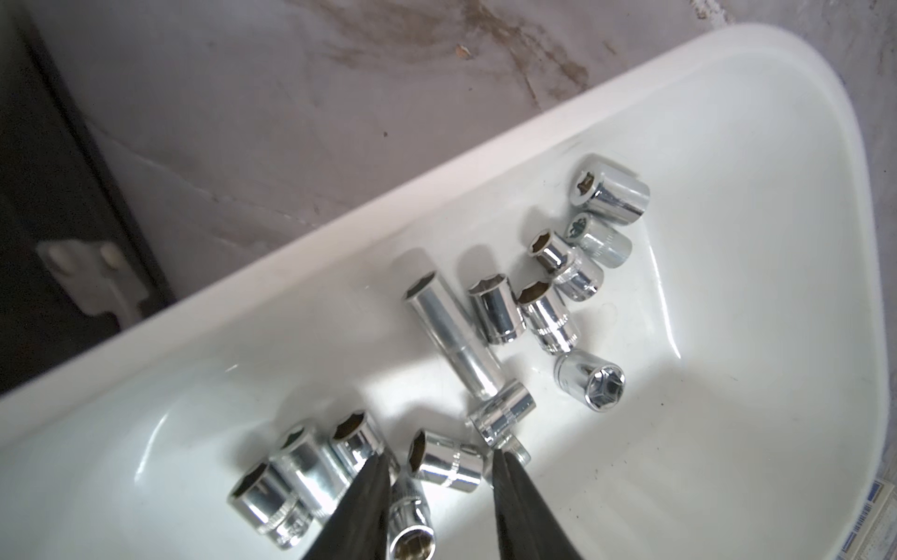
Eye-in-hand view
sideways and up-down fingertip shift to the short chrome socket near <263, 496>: Left by 0.06 metres, then down by 0.01 metres.
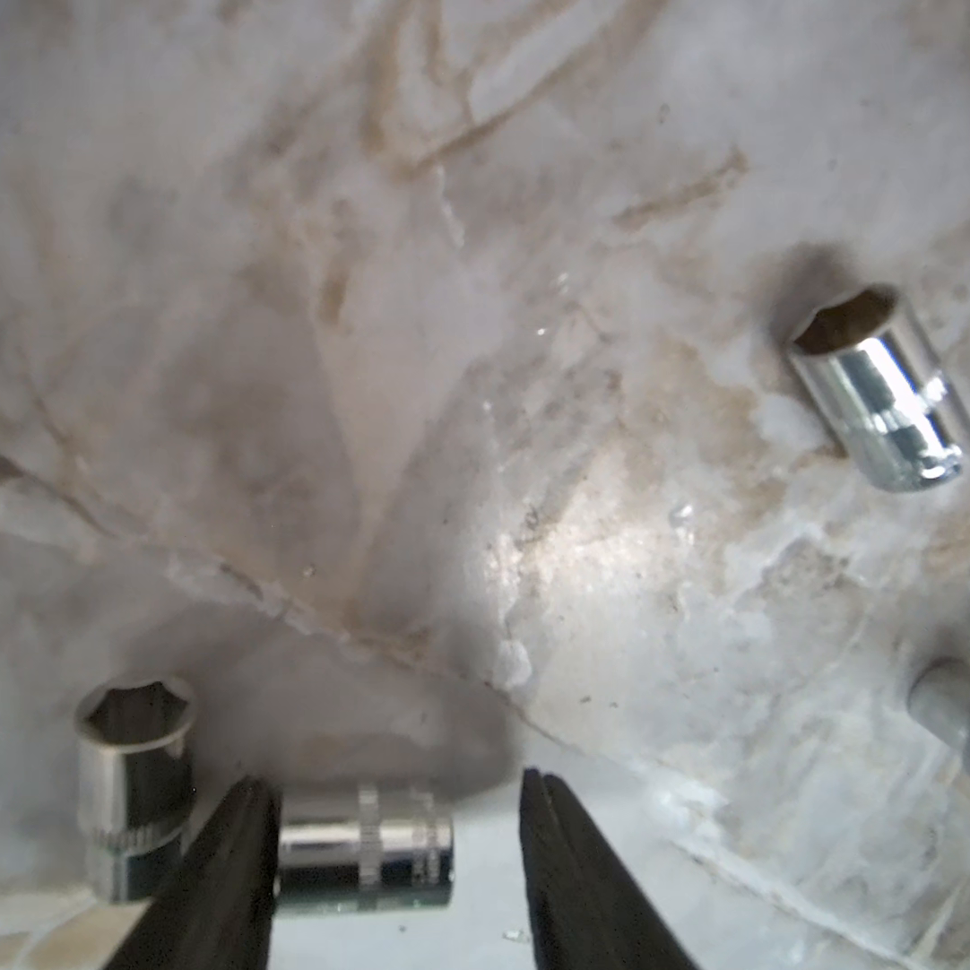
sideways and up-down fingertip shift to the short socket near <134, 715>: Left by 0.04 metres, then up by 0.02 metres.
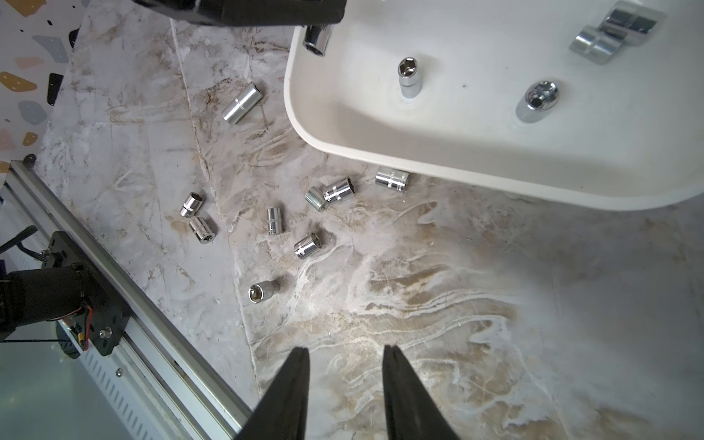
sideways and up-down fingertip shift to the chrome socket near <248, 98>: Left by 0.11 metres, then up by 0.08 metres.
